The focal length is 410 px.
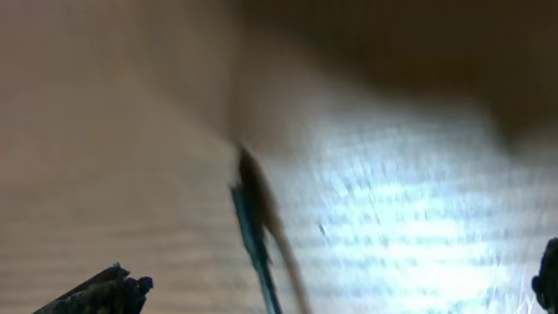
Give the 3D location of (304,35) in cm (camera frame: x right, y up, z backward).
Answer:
(0.8, 3.7, -12.2)

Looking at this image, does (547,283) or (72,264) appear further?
(72,264)

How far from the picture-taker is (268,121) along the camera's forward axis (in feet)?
0.442

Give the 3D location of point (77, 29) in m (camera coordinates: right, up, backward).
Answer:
(-0.069, 0.044, -0.146)

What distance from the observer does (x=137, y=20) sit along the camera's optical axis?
0.138 metres

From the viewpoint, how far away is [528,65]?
0.105m

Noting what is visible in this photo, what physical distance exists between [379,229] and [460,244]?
0.027 m

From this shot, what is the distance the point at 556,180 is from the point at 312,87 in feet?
0.258

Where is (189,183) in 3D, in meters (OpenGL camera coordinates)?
(-0.032, -0.010, -0.153)

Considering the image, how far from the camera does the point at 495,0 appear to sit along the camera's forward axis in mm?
103

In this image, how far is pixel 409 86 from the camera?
117 mm

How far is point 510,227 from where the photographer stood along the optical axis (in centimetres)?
12.1

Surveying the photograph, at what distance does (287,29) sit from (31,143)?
0.377 feet

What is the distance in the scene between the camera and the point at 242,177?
145mm

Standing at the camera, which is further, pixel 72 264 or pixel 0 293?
pixel 0 293

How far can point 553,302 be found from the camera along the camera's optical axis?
8.3cm

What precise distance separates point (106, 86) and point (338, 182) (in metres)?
0.089

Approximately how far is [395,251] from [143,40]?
111 millimetres

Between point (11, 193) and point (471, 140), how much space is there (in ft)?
0.600

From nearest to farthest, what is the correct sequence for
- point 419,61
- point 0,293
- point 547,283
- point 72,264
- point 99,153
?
point 547,283 < point 419,61 < point 99,153 < point 72,264 < point 0,293

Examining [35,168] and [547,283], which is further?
[35,168]

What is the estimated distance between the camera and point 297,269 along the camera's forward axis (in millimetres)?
151

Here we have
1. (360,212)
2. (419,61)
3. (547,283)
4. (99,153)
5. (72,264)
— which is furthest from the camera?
(72,264)
